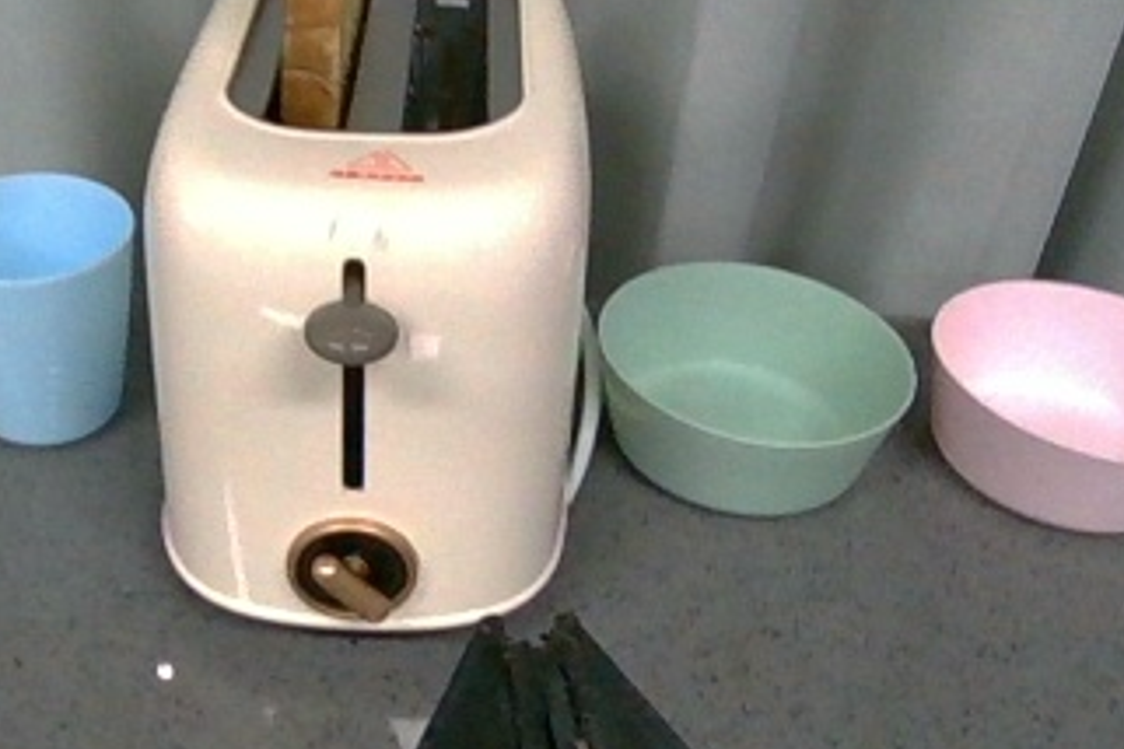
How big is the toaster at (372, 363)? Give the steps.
Physical span ≈ 19.0 cm
Edges: (359, 41), (383, 628)
Span in pixels = sqrt((383 - 359)^2 + (628 - 41)^2) = 587 px
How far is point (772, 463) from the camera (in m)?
0.489
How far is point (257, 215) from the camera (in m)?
0.368
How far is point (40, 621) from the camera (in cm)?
46.5
